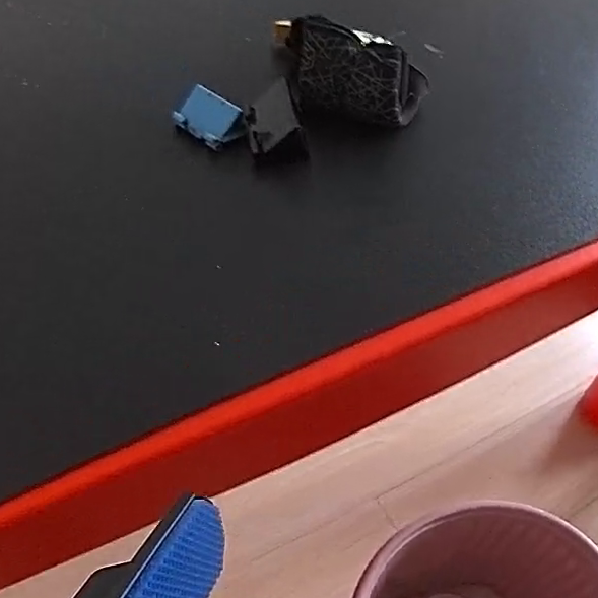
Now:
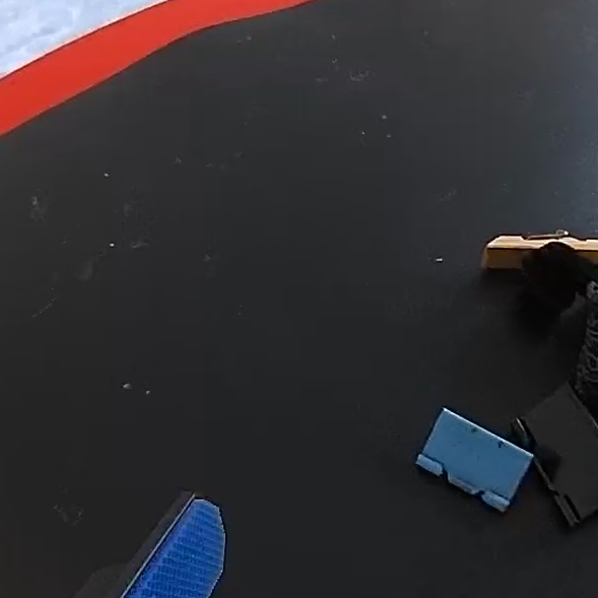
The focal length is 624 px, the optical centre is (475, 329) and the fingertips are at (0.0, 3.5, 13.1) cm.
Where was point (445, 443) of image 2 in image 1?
[192, 104]
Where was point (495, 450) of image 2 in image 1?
[219, 107]
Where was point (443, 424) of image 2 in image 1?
[195, 94]
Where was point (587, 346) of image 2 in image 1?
[301, 55]
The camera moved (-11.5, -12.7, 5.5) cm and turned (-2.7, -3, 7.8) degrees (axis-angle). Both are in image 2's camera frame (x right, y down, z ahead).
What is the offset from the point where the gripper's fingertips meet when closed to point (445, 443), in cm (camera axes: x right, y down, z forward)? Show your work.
Same point in image 1: (192, 104)
Lens distortion: too large to triangulate
Estimated depth ≈ 18.8 cm
Right of the camera = (x - centre x) × depth / focal length = (445 - 475) × 18.8 / 624 = -0.9 cm
Down from the camera = (y - centre y) × depth / focal length = (443 - 329) × 18.8 / 624 = 3.4 cm
From the fingertips = (right, down, depth) - fingertips = (-0.9, 3.4, 18.8) - (0.0, 3.5, 13.1) = (-0.9, -0.1, 5.7) cm
Would the fingertips close on that exact spot? no
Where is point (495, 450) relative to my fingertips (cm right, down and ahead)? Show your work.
Same point in image 1: (219, 107)
Lens distortion: too large to triangulate
Estimated depth ≈ 18.5 cm
Right of the camera = (x - centre x) × depth / focal length = (495 - 475) × 18.5 / 624 = 0.6 cm
Down from the camera = (y - centre y) × depth / focal length = (450 - 329) × 18.5 / 624 = 3.6 cm
From the fingertips = (right, down, depth) - fingertips = (0.6, 3.6, 18.5) - (0.0, 3.5, 13.1) = (0.6, 0.1, 5.4) cm
Would the fingertips close on that exact spot? no
